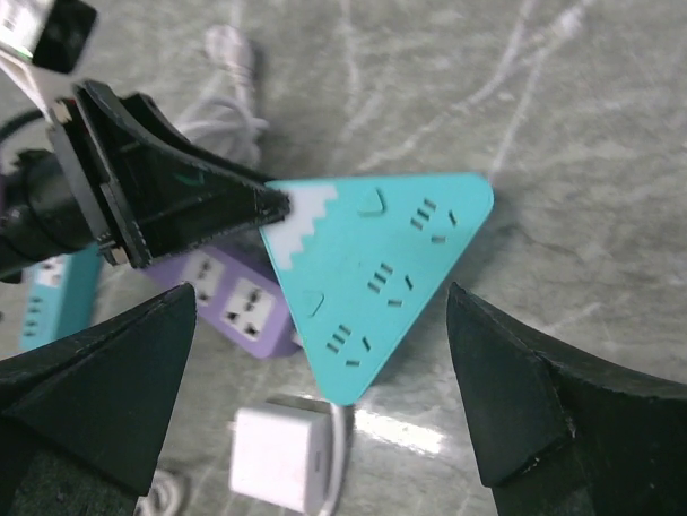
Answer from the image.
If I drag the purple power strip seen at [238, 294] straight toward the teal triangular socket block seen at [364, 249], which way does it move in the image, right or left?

right

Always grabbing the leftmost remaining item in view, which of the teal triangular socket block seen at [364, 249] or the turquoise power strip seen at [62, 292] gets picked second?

the teal triangular socket block

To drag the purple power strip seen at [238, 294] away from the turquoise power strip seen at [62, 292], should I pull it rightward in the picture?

yes

